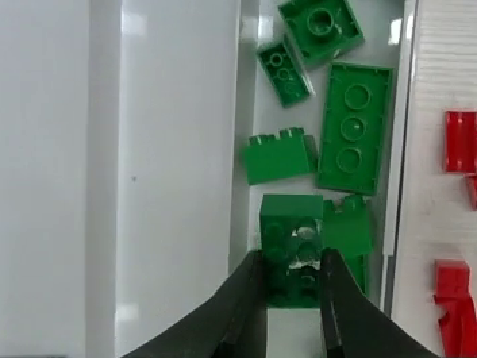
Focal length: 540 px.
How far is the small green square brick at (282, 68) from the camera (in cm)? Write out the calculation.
True size ≈ 3.3 cm
Edges: (269, 43), (299, 101)
Apparent size = √((299 − 269)² + (101 − 43)²) = 65 px
Depth = focal length × true size / apparent size = 540 × 3.3 / 65 = 27.4 cm
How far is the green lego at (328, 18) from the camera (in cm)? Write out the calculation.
True size ≈ 3.1 cm
Edges: (292, 37), (350, 8)
Apparent size = √((350 − 292)² + (37 − 8)²) = 65 px
Depth = focal length × true size / apparent size = 540 × 3.1 / 65 = 25.8 cm
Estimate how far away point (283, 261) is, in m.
0.14
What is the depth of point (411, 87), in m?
0.24
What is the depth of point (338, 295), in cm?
10.7
